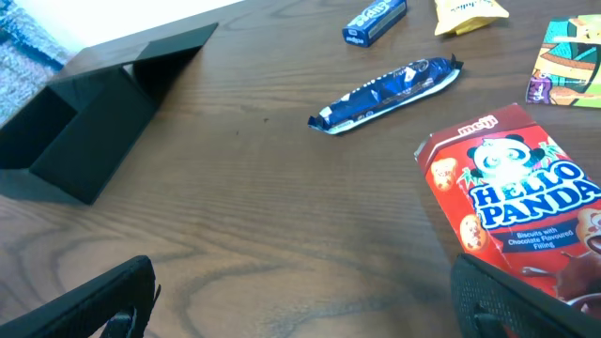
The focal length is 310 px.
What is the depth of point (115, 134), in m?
0.424
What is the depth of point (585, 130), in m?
0.214
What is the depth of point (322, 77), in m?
0.369
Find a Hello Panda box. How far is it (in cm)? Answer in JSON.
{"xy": [518, 196], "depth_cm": 16.4}
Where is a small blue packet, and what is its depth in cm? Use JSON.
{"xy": [420, 79], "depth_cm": 27.4}
